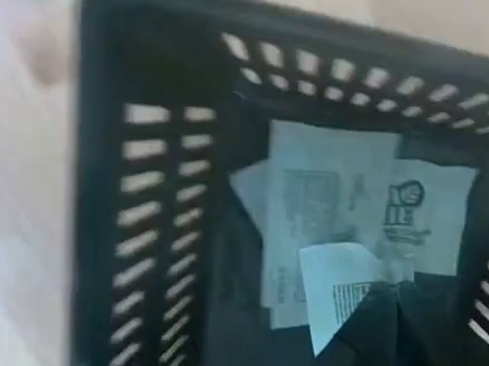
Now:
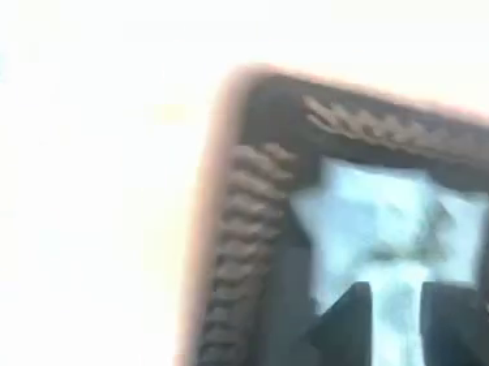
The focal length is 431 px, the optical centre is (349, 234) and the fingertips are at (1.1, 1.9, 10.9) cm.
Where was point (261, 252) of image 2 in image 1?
[188, 244]
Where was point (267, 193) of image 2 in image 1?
[187, 167]
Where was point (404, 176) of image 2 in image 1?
[370, 143]
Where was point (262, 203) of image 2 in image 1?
[179, 180]
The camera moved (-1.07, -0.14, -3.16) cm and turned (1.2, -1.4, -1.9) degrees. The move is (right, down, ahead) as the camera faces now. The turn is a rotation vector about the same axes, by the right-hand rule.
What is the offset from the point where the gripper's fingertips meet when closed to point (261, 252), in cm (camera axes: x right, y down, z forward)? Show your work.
Match in image 1: (188, 244)
Lens distortion: small
Without the rotation = (188, 244) rotated by (-1.2, 1.4, 1.9) degrees = (199, 248)
Disparity in x = 199 - 261 = -62 px
Pixels from centre = 199 - 349 = -150 px
Depth = (focal length * move right - pixels from centre * move ahead) / disparity = (431 * (-1.07) - (-150) * (-3.16)) / (-62) = (-461.17 - 474) / (-62) = -935.17 / (-62) = 15.1 cm
Right of the camera = (x - centre x) * depth / focal length = (261 - 349) * 15.1 / 431 = -3.1 cm
Down from the camera = (y - centre y) * depth / focal length = (252 - 234) * 15.1 / 431 = 0.6 cm
Offset = (right, down, depth) - fingertips = (-3.1, 0.6, 15.1) - (1.1, 1.9, 10.9) = (-4.2, -1.3, 4.2) cm
Would closing now pinch that exact spot? no
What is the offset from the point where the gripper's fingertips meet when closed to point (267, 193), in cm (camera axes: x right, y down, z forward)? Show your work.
Match in image 1: (187, 167)
Lens distortion: small
Without the rotation = (187, 167) rotated by (-1.2, 1.4, 1.9) degrees = (202, 172)
Disparity in x = 202 - 267 = -65 px
Pixels from centre = 202 - 349 = -147 px
Depth = (focal length * move right - pixels from centre * move ahead) / disparity = (431 * (-1.07) - (-147) * (-3.16)) / (-65) = (-461.17 - 464.52) / (-65) = -925.69 / (-65) = 14.2 cm
Right of the camera = (x - centre x) * depth / focal length = (267 - 349) * 14.2 / 431 = -2.7 cm
Down from the camera = (y - centre y) * depth / focal length = (193 - 234) * 14.2 / 431 = -1.4 cm
Offset = (right, down, depth) - fingertips = (-2.7, -1.4, 14.2) - (1.1, 1.9, 10.9) = (-3.8, -3.3, 3.3) cm
Would closing now pinch that exact spot? no
